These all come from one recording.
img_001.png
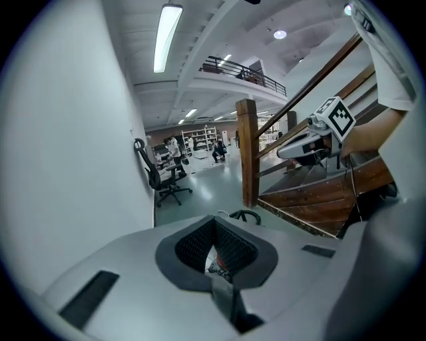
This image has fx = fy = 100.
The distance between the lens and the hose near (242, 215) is 0.97 m.
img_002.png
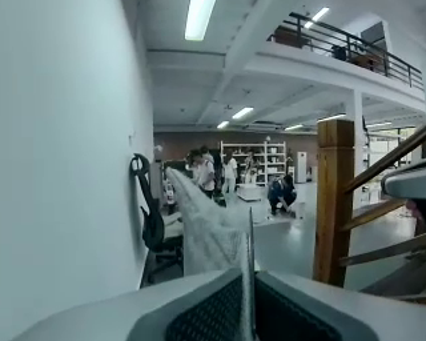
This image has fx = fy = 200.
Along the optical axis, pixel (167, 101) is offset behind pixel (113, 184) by 3.29 m.
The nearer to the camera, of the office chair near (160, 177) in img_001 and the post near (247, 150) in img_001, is the post.
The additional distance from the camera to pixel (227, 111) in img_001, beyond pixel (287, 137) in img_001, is 4.02 m.
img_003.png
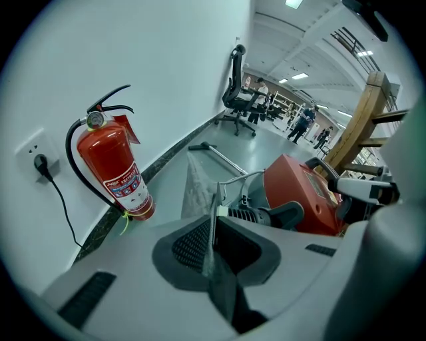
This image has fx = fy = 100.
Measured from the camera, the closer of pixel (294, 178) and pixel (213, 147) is pixel (294, 178).
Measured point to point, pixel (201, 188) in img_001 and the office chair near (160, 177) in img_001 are 0.90 m apart.
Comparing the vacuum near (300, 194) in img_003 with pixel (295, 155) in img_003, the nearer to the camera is the vacuum near (300, 194) in img_003.
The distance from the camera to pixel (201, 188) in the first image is 2.03 m.
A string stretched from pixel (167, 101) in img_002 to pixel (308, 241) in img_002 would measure 4.05 m.
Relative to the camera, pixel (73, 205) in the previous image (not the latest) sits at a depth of 0.71 m.
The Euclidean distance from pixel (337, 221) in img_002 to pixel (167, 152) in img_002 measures 5.50 m.
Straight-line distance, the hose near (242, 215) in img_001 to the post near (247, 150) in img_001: 0.69 m.
